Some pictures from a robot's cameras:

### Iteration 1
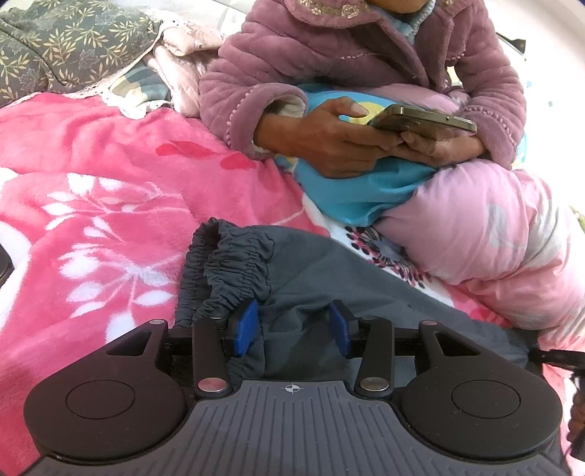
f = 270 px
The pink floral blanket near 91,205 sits 14 centimetres from the camera.
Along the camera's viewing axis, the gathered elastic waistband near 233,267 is 14 centimetres out.
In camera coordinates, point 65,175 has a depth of 13 centimetres.

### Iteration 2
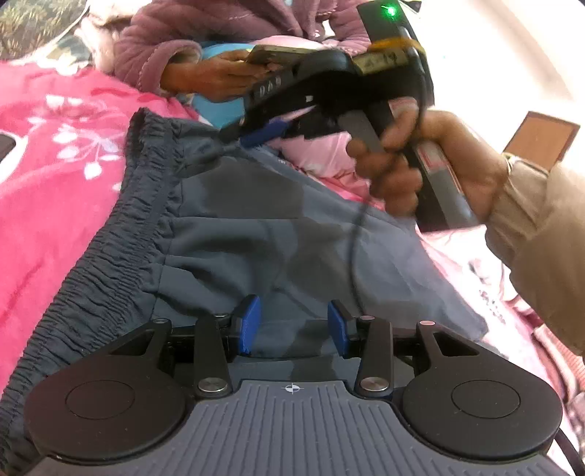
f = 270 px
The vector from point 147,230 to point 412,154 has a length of 18 centimetres.
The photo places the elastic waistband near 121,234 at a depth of 12 centimetres.

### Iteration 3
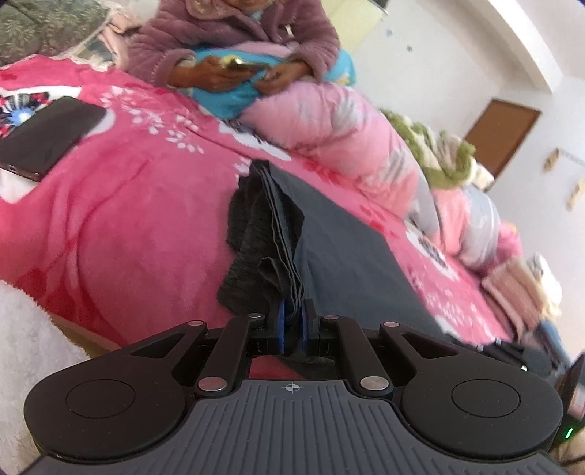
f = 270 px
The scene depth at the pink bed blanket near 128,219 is 18 centimetres.
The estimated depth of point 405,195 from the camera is 70 centimetres.

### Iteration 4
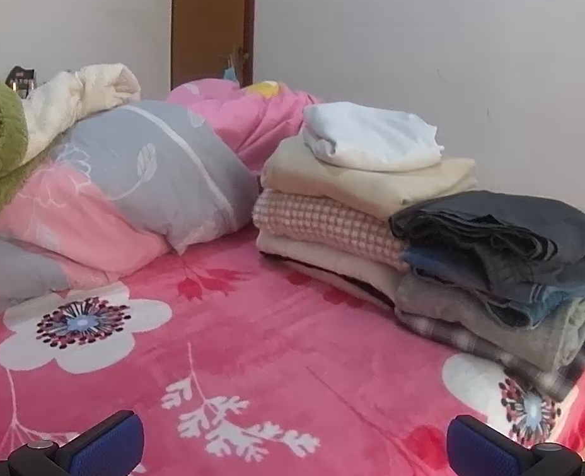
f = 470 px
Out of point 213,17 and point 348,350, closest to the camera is point 348,350.
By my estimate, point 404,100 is 159 centimetres from the camera.
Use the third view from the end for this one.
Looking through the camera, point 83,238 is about 11 centimetres away.
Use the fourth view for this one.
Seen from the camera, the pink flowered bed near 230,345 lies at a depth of 53 centimetres.
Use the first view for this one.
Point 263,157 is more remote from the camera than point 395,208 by 4 centimetres.
